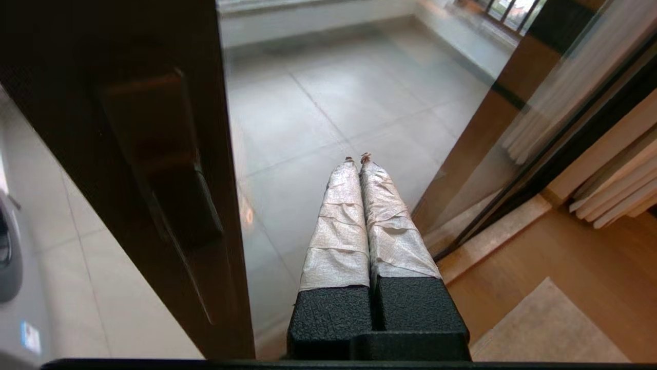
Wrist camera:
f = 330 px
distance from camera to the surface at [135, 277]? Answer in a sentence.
Relative to the camera, the surface at [135, 277] sits at a depth of 108.7 centimeters.
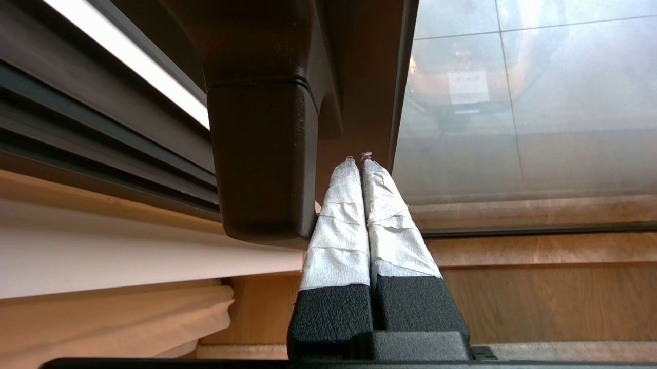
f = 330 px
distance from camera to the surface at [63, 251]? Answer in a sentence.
Relative to the camera, the surface at [63, 251] sits at a depth of 24.0 centimeters.
